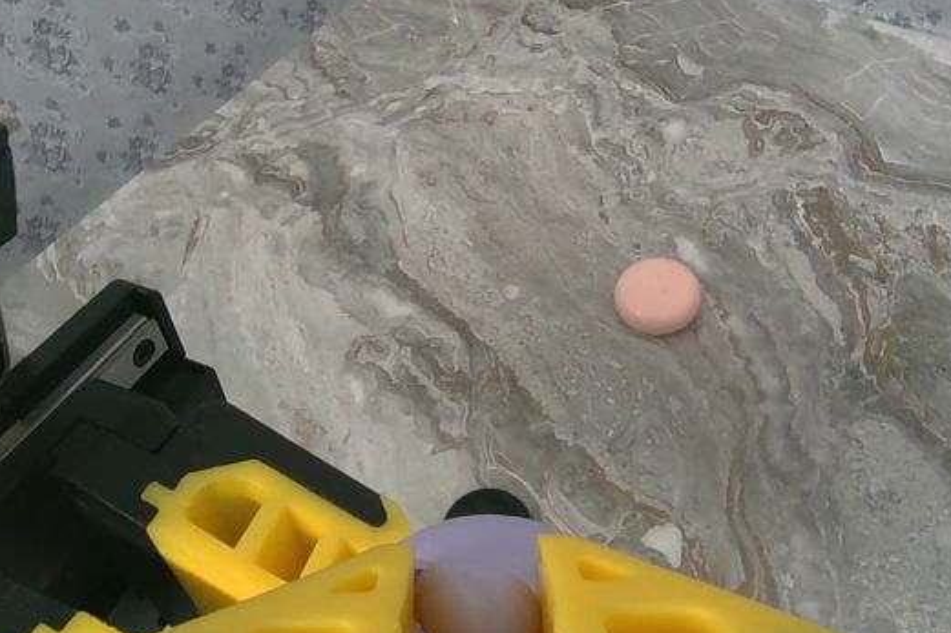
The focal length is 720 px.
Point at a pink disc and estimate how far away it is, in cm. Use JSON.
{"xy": [656, 296], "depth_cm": 41.2}
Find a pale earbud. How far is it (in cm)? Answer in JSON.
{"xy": [484, 632], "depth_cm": 8.7}
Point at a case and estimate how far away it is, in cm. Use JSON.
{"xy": [475, 533], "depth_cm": 9.8}
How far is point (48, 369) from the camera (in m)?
0.129
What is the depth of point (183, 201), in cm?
58.4
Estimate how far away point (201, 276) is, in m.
0.531
